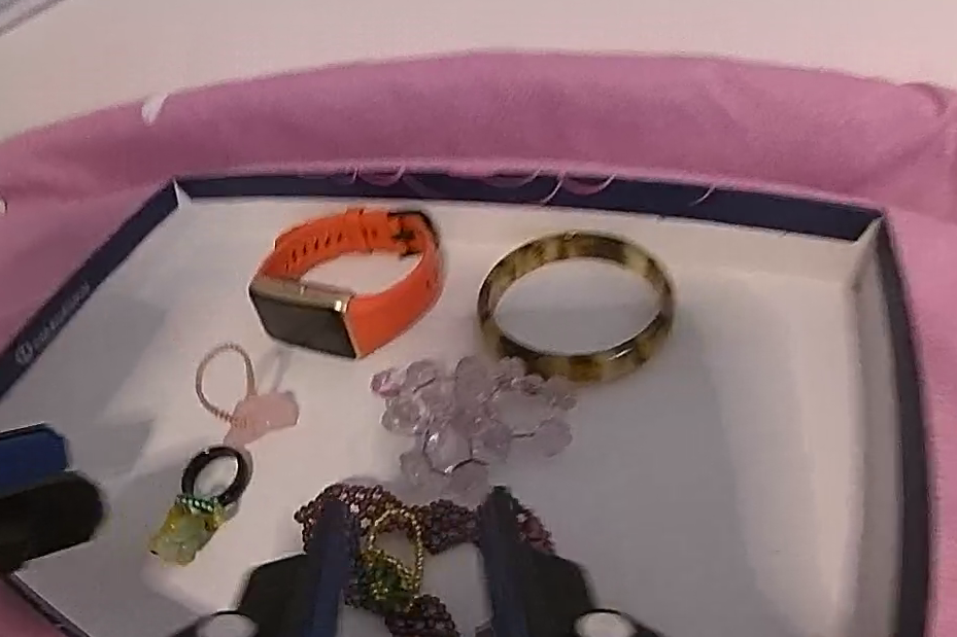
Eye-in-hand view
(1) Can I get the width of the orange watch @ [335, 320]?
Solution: 6.3 cm.
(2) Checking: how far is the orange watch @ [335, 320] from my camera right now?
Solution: 19.3 cm.
